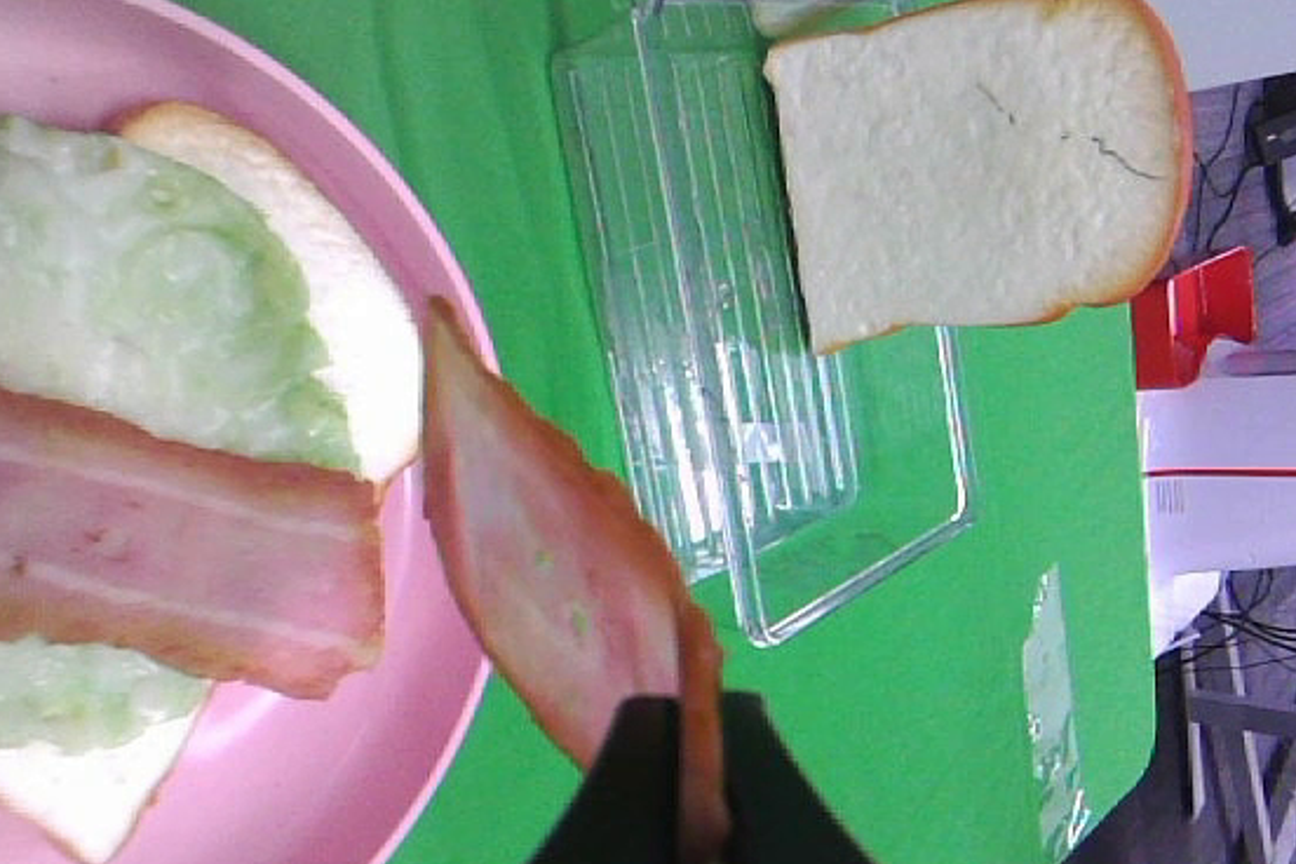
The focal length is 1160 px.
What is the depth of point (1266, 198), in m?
2.908
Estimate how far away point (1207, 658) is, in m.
2.719
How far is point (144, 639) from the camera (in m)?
0.227
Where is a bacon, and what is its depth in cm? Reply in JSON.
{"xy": [83, 529], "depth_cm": 21.9}
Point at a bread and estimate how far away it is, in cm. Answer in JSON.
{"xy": [984, 149], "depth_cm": 36.8}
